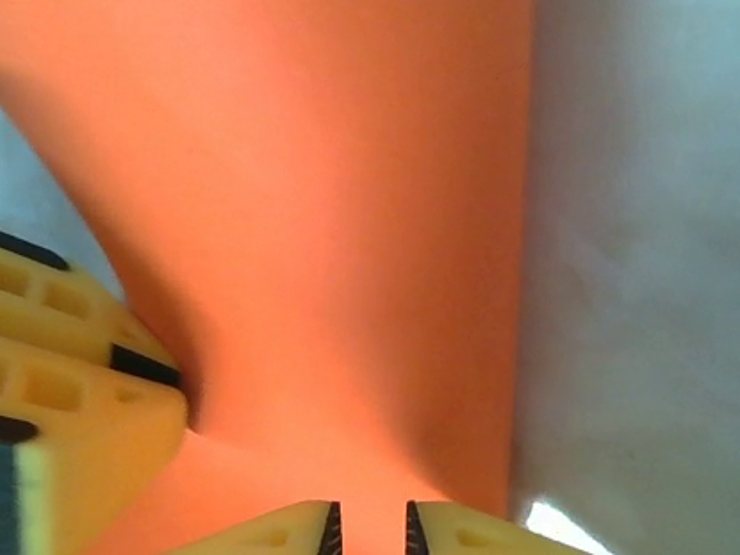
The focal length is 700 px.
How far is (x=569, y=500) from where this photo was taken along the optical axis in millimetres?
99

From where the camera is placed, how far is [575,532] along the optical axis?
0.325ft

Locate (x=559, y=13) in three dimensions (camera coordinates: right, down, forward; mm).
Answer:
(25, -35, 91)

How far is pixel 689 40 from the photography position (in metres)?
0.082

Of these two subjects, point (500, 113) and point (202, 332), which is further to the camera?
point (202, 332)

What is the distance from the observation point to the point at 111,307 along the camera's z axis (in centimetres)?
14.9

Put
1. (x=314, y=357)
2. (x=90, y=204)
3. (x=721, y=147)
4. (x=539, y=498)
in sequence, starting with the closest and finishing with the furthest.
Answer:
(x=721, y=147) < (x=539, y=498) < (x=314, y=357) < (x=90, y=204)

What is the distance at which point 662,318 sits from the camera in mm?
88

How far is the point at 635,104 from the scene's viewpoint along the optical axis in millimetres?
87

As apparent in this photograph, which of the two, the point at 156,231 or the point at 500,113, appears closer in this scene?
the point at 500,113

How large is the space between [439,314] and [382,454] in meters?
0.027

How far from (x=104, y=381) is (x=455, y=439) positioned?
6.5cm

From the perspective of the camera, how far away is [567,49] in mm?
91

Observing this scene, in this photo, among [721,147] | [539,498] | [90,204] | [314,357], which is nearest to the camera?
[721,147]

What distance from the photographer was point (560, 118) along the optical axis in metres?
0.093

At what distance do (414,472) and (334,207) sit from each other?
45mm

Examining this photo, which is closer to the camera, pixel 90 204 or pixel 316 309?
pixel 316 309

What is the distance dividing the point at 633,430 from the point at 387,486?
0.143 ft

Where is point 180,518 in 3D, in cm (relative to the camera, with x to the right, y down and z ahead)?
(-4.2, 5.3, 15.6)

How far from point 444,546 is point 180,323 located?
85mm

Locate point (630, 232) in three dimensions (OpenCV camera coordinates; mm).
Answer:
(33, -6, 89)

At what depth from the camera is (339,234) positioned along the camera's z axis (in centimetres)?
11.7

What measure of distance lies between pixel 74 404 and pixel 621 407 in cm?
9.1
